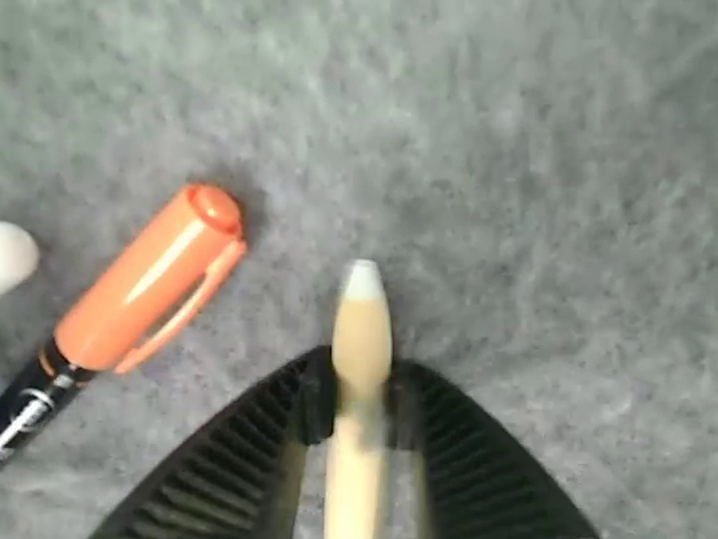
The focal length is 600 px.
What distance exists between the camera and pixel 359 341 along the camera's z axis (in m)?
0.11

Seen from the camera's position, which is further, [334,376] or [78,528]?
[78,528]

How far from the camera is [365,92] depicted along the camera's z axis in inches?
3.95

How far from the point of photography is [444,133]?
0.10 meters

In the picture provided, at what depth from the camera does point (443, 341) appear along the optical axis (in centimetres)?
11.7

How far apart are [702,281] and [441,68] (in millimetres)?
62

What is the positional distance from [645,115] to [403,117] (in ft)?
0.13

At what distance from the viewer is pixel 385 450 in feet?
0.40

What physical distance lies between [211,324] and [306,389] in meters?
0.02

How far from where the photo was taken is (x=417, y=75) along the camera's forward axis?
0.10m

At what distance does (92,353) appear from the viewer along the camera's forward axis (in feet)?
0.36

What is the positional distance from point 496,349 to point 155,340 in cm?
6.4

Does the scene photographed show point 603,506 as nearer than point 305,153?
No

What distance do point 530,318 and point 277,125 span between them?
59 mm

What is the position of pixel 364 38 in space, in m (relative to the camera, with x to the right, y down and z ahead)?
(0.001, -0.037, 0.097)

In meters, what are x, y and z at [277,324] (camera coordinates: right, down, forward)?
(-0.016, 0.011, 0.118)

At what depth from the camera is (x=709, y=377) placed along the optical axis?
0.12 meters

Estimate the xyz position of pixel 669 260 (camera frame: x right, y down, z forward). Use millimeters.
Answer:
(57, -2, 108)

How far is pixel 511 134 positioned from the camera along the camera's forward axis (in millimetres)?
101

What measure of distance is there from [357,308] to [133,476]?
6.6 cm

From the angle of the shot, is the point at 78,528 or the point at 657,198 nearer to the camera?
the point at 657,198
